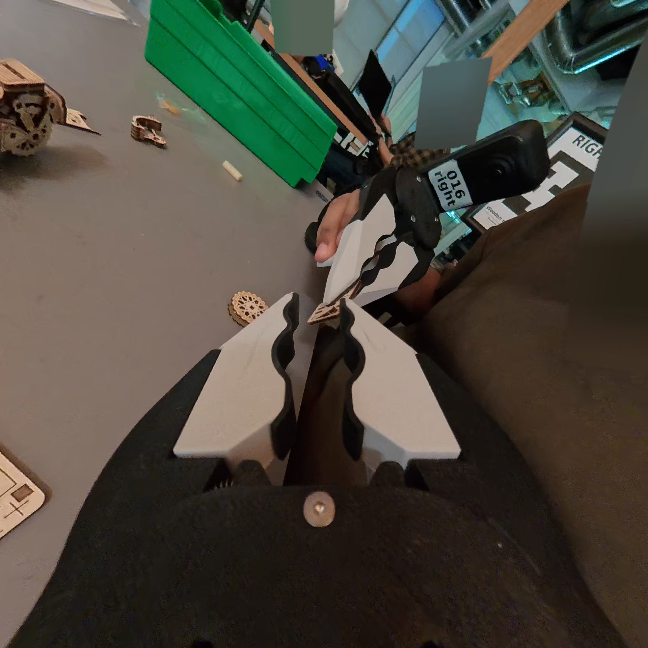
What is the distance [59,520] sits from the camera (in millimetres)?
101

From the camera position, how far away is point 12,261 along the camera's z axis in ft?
0.456

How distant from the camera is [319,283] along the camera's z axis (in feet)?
1.118

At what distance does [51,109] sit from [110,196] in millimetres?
53

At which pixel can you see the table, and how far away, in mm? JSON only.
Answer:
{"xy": [140, 245], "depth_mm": 197}

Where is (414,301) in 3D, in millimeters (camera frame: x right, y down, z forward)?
(132, -33, 397)

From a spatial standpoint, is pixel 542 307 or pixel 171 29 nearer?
pixel 542 307

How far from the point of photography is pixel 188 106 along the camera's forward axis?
0.391 m

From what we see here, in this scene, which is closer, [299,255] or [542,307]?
[542,307]

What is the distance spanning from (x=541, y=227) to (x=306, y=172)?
348mm

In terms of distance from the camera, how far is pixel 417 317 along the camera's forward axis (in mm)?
415

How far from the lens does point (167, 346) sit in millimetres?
166

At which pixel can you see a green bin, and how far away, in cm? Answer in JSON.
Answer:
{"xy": [238, 87], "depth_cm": 39.3}

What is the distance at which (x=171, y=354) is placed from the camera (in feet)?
0.542

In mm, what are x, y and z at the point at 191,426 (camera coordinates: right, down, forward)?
(-34, 26, 69)

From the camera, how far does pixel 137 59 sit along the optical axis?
1.223 feet

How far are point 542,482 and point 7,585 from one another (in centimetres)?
22.3

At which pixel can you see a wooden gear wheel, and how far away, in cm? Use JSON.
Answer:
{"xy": [247, 308], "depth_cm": 21.8}

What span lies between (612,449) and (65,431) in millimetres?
256

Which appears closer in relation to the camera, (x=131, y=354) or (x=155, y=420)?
(x=155, y=420)

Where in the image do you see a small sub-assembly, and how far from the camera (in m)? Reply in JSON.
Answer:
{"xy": [147, 131], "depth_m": 0.286}
